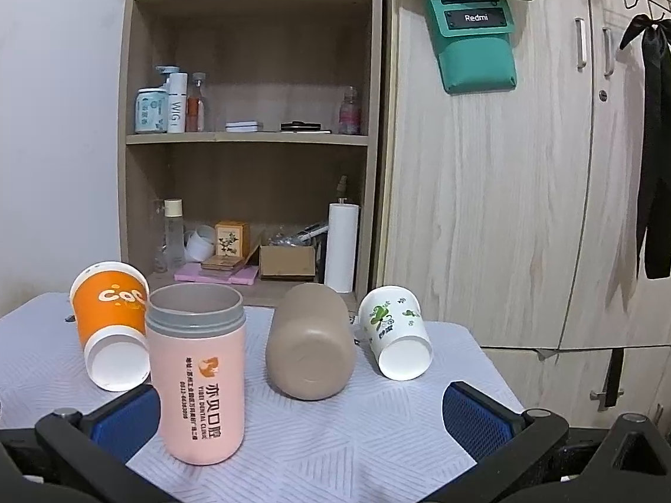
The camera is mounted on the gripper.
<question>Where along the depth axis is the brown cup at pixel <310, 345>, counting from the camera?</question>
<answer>34.7 cm</answer>
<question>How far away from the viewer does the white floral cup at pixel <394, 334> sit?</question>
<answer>39.6 cm</answer>
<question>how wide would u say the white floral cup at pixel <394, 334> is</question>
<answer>5.8 cm</answer>
